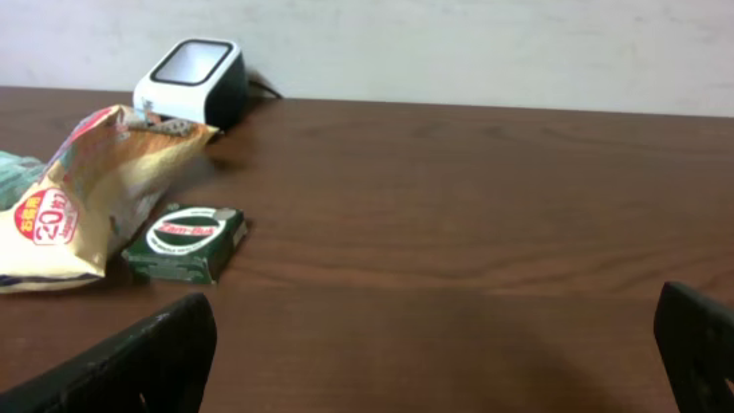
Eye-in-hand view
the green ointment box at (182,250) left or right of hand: left
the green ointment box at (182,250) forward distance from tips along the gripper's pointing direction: 18.8 cm
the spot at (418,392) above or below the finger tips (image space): below
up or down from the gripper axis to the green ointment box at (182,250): down
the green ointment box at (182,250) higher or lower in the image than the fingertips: higher
